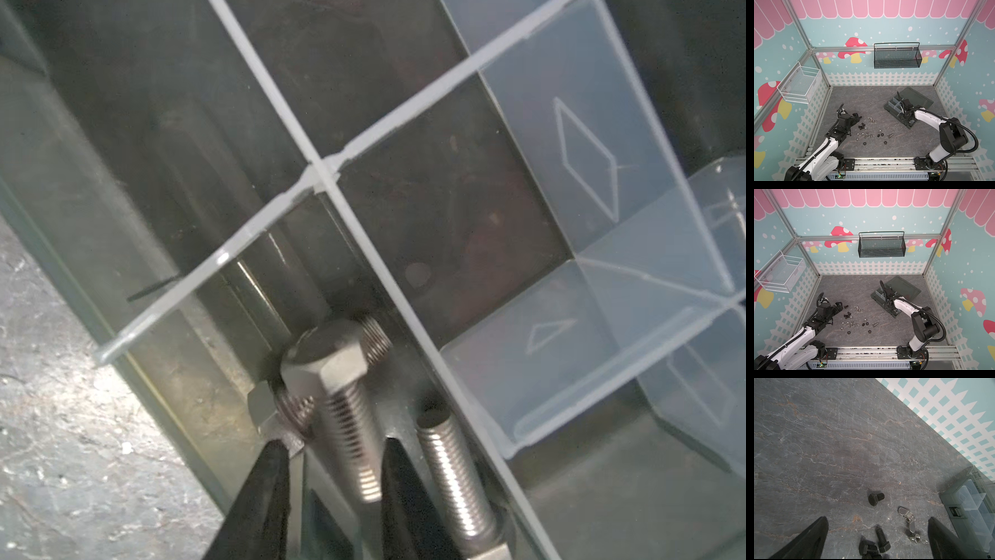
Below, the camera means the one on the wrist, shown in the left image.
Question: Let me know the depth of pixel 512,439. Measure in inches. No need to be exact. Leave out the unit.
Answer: 4

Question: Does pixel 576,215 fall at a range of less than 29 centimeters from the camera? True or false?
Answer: True

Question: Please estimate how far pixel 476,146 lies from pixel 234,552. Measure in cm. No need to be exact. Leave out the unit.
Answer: 13

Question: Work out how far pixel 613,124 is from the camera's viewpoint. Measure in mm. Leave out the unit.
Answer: 91

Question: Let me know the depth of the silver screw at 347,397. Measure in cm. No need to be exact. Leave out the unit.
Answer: 12

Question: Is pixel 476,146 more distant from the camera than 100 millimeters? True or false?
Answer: True

